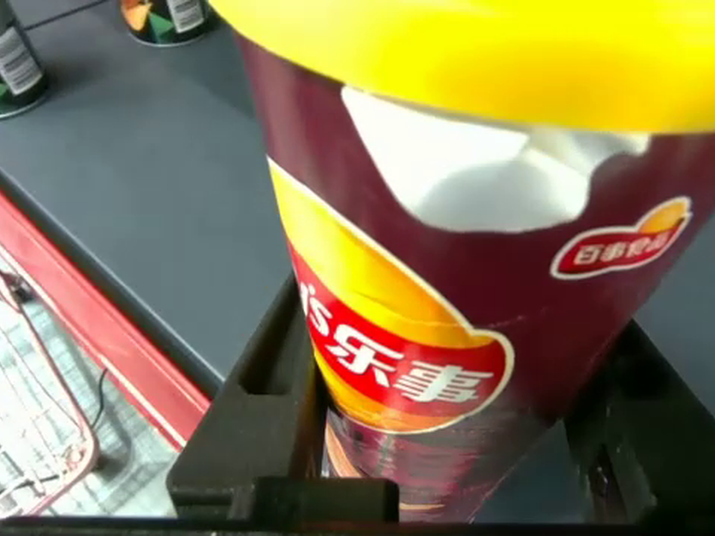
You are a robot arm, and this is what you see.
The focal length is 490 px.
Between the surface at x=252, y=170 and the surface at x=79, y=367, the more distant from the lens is the surface at x=79, y=367.
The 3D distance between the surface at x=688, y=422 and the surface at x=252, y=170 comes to 288mm.
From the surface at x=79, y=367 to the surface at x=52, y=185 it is 1016mm.
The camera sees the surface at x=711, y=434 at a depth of 71mm.
